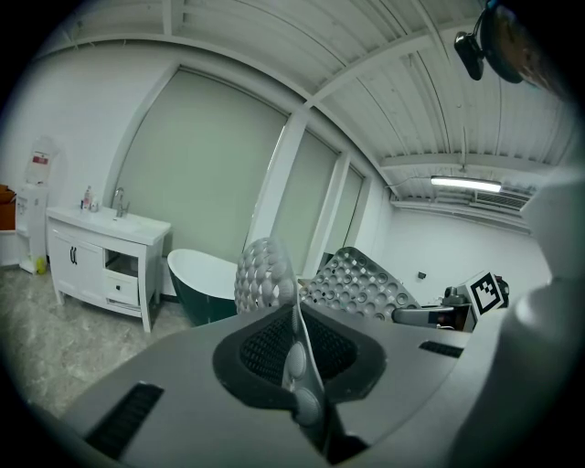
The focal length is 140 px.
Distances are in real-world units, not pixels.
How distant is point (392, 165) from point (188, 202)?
3.182 metres

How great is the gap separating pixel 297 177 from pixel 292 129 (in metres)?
0.643

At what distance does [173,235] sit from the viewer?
1.187 m

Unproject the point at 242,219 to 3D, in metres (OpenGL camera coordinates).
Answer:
(-0.606, 0.167, -1.566)

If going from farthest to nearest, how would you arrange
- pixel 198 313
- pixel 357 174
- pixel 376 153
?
pixel 357 174 > pixel 376 153 > pixel 198 313

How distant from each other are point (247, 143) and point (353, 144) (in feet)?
5.767

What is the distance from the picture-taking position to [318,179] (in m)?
2.022

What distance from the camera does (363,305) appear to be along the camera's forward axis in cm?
24.8

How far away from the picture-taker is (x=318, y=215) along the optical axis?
2.162 m

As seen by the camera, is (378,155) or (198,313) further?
(378,155)

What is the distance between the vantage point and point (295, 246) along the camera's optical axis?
2.054 m

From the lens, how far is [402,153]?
1.889 metres

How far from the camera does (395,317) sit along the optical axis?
0.194 metres

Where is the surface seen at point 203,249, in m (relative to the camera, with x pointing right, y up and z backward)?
(-1.021, -0.171, -1.387)

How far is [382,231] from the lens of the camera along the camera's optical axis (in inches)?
121.52

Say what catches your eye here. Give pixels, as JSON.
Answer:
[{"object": "mat", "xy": [266, 273]}]

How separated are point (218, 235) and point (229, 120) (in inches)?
52.85

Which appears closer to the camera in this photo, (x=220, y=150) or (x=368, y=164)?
(x=220, y=150)
